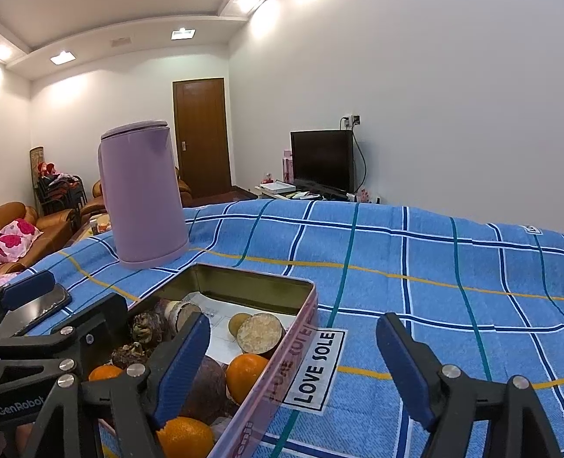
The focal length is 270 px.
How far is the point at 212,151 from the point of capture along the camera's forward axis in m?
4.241

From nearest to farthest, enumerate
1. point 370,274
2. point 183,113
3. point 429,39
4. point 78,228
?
point 370,274, point 429,39, point 78,228, point 183,113

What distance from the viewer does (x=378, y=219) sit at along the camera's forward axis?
380 mm

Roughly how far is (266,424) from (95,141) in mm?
4551

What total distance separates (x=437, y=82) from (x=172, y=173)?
1401 millimetres

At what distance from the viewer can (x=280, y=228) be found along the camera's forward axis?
413 millimetres

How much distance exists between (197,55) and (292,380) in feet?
15.919

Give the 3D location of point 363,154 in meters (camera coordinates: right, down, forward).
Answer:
(0.561, -0.526, 1.753)

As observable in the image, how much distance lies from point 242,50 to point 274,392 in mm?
4170

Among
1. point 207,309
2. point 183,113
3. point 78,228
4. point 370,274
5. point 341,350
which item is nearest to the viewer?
point 341,350

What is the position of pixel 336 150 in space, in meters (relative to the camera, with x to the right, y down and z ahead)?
(0.379, -0.559, 1.807)

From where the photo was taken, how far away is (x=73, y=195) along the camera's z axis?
2.906 metres

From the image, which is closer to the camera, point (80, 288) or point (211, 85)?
point (80, 288)

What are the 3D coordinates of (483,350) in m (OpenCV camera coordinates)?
(0.184, 0.109, 0.174)

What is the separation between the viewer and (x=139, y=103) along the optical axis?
136.45 inches

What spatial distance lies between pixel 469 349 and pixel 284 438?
0.179m

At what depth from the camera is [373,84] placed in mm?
1497

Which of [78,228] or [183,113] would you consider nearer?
[78,228]

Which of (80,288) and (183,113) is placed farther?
(183,113)

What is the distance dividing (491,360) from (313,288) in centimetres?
18.3

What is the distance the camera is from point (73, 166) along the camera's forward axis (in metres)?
3.170

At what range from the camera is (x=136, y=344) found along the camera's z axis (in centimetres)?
17.9

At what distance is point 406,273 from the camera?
0.308 metres
